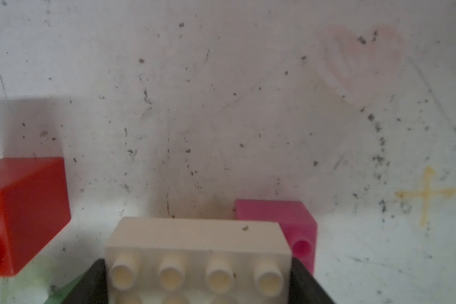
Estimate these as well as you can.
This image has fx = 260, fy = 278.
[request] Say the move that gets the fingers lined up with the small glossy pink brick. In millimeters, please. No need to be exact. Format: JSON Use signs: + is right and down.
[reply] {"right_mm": 40, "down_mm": -5}
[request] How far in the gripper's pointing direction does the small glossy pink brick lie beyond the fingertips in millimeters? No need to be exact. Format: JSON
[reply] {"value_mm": 22}
